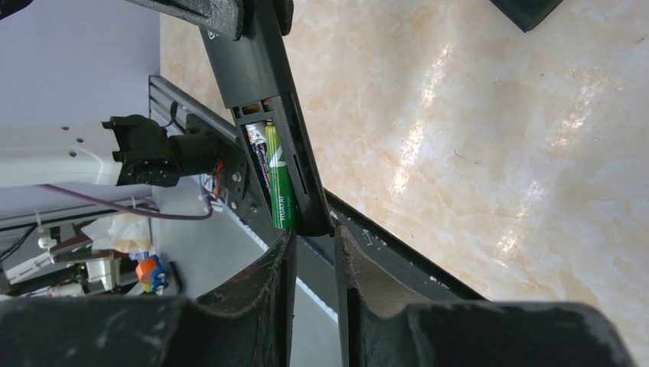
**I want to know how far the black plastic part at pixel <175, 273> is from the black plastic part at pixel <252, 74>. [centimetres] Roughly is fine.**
74

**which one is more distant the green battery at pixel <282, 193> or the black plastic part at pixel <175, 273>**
black plastic part

